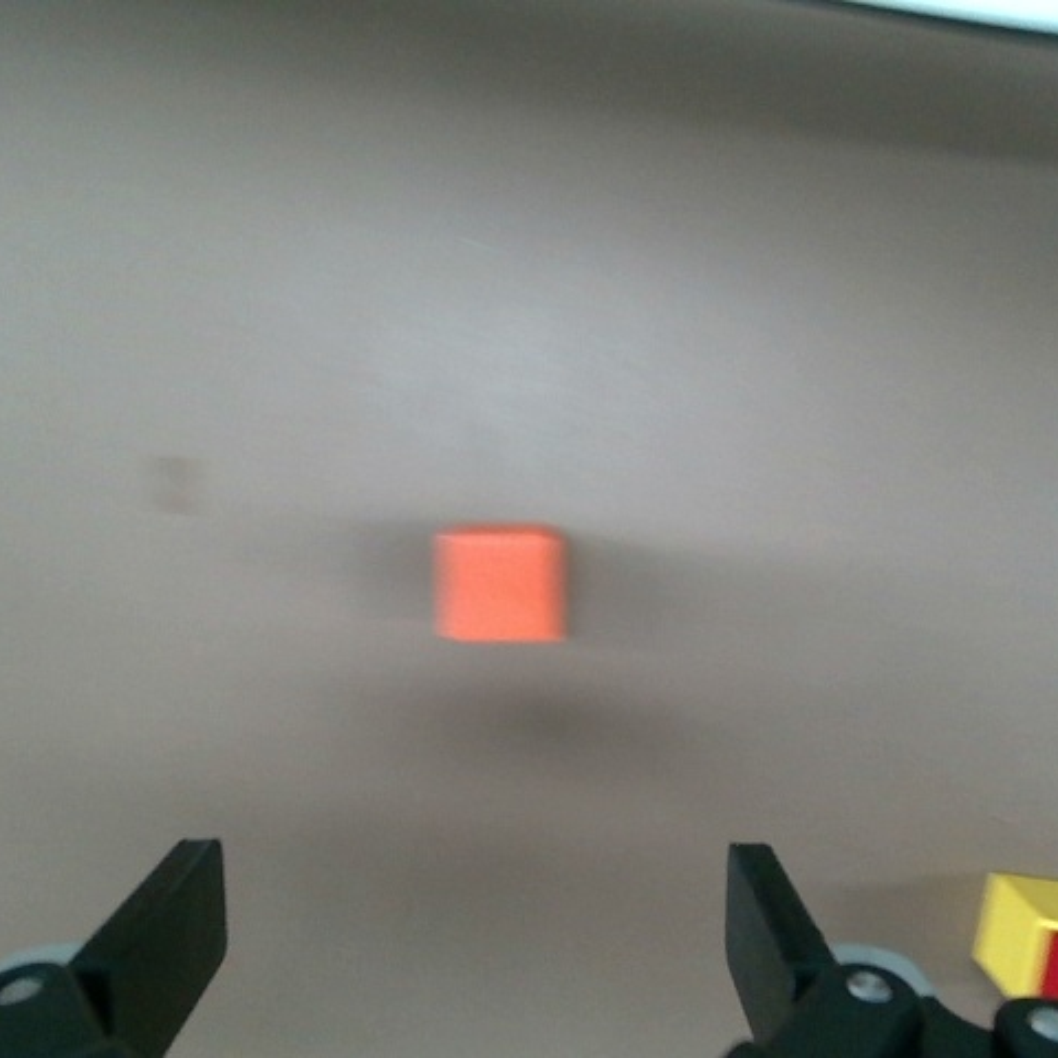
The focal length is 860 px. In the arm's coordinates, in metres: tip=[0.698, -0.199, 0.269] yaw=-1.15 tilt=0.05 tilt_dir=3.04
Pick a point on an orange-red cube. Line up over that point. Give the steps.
Orange-red cube: at (497, 571)
Where the gripper would land: (521, 609)
Offset right in the image ≈ -0.011 m
Offset up in the image ≈ 0.018 m
Image right, in the arm's axes = (cos(yaw), sin(yaw)) = (cos(-1.15), sin(-1.15)) = (0.408, -0.913)
Image up, in the arm's axes = (-sin(yaw), cos(yaw)) = (0.913, 0.408)
Move = offset right × image right + offset up × image up = -0.011 × (0.408, -0.913) + 0.018 × (0.913, 0.408) = (0.012, 0.017) m
Goal = tip + move = (0.698, -0.199) + (0.012, 0.017) = (0.710, -0.182) m
Distance to move = √(0.012² + 0.017²) = 0.021 m
Lined up before moving (within 0.02 m)? 0.021 ≥ 0.02, so no
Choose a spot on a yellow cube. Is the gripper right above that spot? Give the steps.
Yellow cube: at (1026, 909)
Where the gripper would land: (521, 609)
Offset right in the image ≈ 0.244 m
Offset up in the image ≈ -0.157 m
Image right, in the arm's axes = (cos(yaw), sin(yaw)) = (cos(-1.15), sin(-1.15)) = (0.408, -0.913)
Image up, in the arm's axes = (-sin(yaw), cos(yaw)) = (0.913, 0.408)
Move = offset right × image right + offset up × image up = 0.244 × (0.408, -0.913) + (-0.157) × (0.913, 0.408) = (-0.044, -0.287) m
Goal = tip + move = (0.698, -0.199) + (-0.044, -0.287) = (0.654, -0.486) m
Distance to move = √((-0.044)² + (-0.287)²) = 0.290 m
Lined up (within 0.02 m)? 0.290 ≥ 0.02, so no
